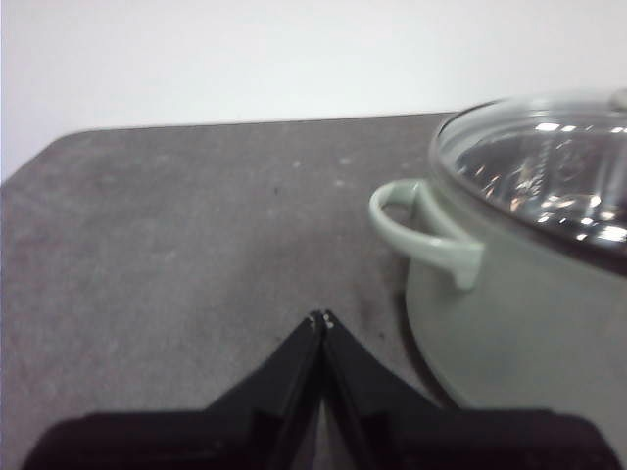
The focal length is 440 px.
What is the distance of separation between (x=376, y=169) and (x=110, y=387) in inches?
15.79

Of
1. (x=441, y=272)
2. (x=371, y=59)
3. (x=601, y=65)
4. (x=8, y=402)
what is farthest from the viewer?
(x=601, y=65)

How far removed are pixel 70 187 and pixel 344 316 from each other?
0.412 m

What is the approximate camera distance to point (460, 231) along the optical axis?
206 millimetres

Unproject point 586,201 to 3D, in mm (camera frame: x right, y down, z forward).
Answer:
(200, -26, 337)

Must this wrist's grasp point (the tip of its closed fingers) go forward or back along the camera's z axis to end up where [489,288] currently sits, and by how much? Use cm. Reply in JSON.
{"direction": "forward", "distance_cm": 6.4}

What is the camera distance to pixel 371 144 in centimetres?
66.1

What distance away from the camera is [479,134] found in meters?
0.302

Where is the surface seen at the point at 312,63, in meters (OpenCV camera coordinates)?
(-0.015, -0.285, 0.736)

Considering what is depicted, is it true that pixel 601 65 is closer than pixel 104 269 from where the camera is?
No

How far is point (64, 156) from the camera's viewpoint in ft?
2.138

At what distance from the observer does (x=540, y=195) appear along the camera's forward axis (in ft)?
1.109

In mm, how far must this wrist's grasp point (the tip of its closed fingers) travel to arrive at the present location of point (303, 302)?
225

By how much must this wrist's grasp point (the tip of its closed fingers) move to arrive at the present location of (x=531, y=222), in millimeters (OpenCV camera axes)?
(82, -32, 42)

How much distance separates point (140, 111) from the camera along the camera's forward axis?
29.48 inches

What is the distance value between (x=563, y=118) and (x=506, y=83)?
0.528m

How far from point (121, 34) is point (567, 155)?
651 millimetres

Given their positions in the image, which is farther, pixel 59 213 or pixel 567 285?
pixel 59 213

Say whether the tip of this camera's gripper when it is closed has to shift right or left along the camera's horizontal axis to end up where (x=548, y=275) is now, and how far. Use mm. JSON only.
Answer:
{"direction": "right", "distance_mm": 87}

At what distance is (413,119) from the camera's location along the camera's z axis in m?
0.757

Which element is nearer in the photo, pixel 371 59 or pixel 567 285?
pixel 567 285

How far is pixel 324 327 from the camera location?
117mm

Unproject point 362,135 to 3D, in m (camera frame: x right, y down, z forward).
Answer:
(0.065, -0.156, 0.692)

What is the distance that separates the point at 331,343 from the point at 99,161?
0.626m

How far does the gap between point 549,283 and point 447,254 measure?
0.042 m

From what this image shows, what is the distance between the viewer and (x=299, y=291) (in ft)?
1.207

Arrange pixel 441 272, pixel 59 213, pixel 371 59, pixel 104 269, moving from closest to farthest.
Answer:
pixel 441 272 < pixel 104 269 < pixel 59 213 < pixel 371 59
